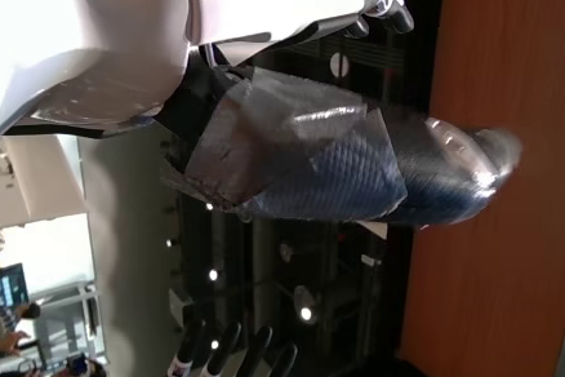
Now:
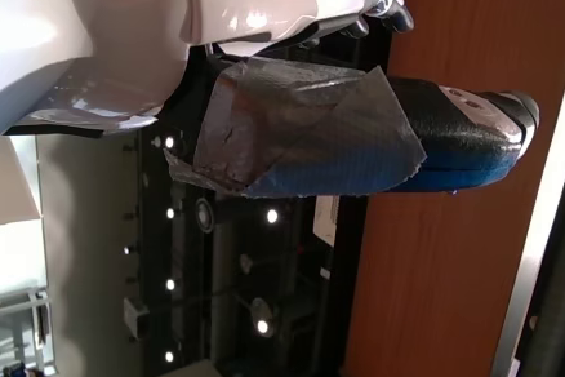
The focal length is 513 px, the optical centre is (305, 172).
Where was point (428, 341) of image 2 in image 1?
[490, 321]
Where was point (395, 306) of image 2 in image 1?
[453, 286]
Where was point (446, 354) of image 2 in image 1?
[510, 333]
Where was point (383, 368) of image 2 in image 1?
[442, 350]
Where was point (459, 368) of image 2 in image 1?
[525, 347]
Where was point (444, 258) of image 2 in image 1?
[505, 235]
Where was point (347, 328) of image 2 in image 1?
[402, 310]
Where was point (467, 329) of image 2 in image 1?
[532, 307]
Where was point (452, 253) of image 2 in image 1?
[513, 229]
